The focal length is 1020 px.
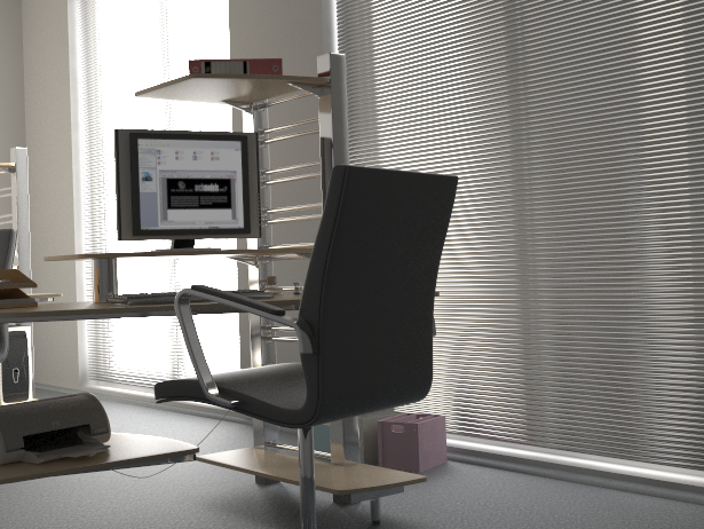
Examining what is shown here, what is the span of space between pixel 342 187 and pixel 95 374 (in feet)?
17.2

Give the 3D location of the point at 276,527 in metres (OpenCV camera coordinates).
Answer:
(-0.24, 0.84, 3.23)

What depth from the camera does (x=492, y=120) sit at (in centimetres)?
418

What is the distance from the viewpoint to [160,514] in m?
3.43

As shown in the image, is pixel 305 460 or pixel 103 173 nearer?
pixel 305 460

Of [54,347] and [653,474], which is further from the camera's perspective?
[54,347]

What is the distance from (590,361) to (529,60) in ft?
3.92

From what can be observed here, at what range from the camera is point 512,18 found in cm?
410

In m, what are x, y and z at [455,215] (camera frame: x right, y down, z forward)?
(0.44, -0.21, 4.35)

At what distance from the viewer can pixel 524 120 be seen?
13.3 feet

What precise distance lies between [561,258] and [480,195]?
1.58 ft

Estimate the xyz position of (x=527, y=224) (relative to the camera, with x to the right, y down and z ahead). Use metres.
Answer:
(0.69, -0.16, 4.06)

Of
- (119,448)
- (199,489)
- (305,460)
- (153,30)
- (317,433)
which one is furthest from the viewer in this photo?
(153,30)

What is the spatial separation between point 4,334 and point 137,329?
2082 mm

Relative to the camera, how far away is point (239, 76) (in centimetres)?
335

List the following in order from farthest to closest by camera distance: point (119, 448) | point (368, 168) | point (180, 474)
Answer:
point (180, 474) > point (119, 448) > point (368, 168)

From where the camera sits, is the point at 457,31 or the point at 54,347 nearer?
the point at 457,31

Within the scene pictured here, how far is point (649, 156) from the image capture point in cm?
364

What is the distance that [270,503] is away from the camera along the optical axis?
3.56 m

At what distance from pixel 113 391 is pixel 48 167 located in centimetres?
179

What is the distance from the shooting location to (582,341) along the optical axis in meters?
3.88

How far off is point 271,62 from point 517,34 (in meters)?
1.13

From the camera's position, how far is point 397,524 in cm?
323
